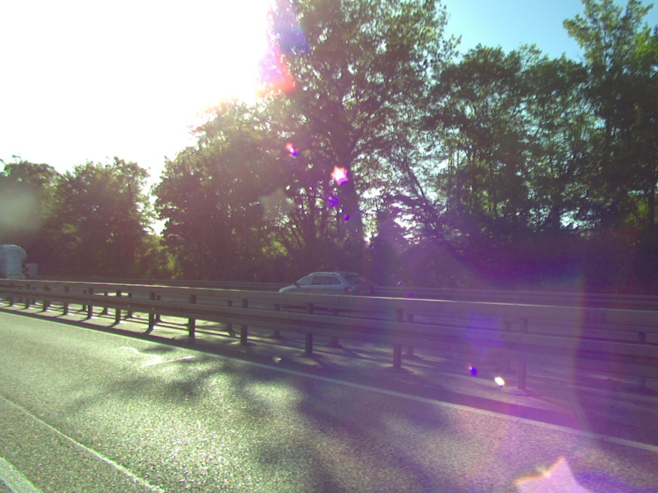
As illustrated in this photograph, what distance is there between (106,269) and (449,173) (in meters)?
40.4

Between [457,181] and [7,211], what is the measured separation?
192ft

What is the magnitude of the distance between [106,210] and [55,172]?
27.3m

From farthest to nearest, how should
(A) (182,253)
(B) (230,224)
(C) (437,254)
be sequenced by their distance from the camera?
(A) (182,253), (B) (230,224), (C) (437,254)

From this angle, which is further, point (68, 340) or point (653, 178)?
point (653, 178)

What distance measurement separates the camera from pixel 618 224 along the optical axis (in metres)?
20.9

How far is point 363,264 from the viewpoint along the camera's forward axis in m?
31.2

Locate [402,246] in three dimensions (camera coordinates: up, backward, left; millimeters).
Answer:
(-10, -29890, -4206)

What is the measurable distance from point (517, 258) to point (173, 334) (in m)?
16.3

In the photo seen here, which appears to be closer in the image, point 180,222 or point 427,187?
point 427,187

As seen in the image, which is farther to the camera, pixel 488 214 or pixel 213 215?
pixel 213 215

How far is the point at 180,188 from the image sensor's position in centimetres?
4602

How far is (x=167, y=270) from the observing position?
47.9 meters

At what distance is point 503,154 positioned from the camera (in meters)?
24.7

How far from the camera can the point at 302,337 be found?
42.4 ft

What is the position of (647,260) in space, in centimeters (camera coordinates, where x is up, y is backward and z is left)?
(-50, -1923, -1211)

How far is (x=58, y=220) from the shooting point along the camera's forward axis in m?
59.4

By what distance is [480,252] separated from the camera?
2527 cm

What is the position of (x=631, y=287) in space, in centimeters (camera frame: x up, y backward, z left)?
(-154, -1967, -1174)

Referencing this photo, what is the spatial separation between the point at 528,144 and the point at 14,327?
21.9m

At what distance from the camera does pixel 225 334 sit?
41.5ft

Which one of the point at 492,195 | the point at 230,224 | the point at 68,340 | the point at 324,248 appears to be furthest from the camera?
the point at 230,224

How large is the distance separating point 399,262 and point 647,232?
511 inches
